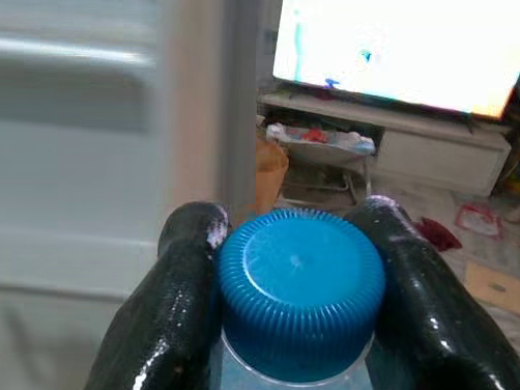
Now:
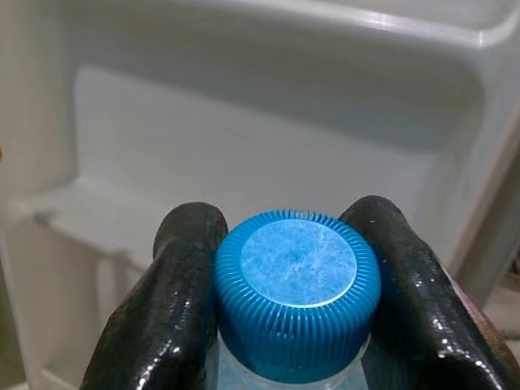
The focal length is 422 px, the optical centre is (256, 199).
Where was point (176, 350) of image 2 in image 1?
on the gripper
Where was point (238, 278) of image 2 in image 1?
moved
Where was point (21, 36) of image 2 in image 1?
out of view
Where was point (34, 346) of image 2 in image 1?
out of view
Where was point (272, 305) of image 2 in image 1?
moved
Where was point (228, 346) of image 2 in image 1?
on the gripper
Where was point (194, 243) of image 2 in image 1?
on the gripper
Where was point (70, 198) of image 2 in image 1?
out of view
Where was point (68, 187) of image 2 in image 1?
out of view
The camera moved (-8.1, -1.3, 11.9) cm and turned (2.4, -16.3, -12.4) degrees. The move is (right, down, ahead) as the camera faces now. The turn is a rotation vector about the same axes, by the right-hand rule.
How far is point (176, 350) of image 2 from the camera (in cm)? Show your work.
In image 1: it moves with the camera, so can't triangulate
Estimated depth ≈ 5.9 cm
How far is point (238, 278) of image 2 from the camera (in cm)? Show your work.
In image 1: it moved, so can't triangulate
Estimated depth ≈ 7.0 cm
